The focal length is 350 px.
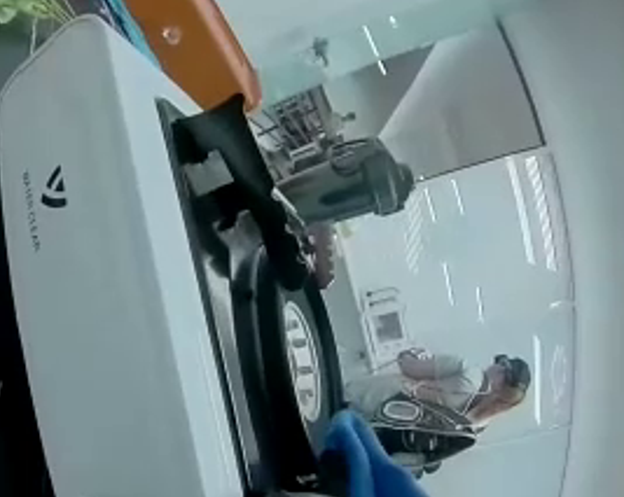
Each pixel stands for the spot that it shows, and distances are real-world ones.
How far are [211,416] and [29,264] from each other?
2.74 inches

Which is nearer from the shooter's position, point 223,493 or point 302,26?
point 223,493

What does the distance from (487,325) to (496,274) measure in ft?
1.199

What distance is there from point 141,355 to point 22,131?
0.085 m

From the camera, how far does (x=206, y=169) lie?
0.118 meters

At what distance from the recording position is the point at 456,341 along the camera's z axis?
2.648 metres

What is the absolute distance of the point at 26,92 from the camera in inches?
3.59

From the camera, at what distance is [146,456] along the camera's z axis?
2.71 inches

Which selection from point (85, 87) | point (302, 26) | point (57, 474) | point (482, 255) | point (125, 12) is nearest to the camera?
point (57, 474)

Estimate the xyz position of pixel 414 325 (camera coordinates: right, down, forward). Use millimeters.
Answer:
(760, 534, 2656)

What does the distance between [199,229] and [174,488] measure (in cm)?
7.3

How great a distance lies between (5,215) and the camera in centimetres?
8.3

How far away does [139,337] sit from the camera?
0.245ft

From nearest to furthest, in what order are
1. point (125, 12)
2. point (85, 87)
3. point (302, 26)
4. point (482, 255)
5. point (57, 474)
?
point (57, 474) → point (85, 87) → point (125, 12) → point (302, 26) → point (482, 255)

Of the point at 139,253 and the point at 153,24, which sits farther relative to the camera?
the point at 153,24

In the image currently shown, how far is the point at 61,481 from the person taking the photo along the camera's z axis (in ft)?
0.222

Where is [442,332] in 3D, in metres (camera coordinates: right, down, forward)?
(0.971, 0.575, 2.651)

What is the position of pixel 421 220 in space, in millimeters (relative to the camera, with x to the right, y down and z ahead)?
(768, -203, 2642)

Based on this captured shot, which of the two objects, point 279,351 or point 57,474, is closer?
point 57,474

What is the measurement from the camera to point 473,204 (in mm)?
2608

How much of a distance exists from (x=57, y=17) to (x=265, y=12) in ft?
5.337

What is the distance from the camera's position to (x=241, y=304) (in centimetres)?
11.3

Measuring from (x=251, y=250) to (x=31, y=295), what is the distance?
7.6 cm
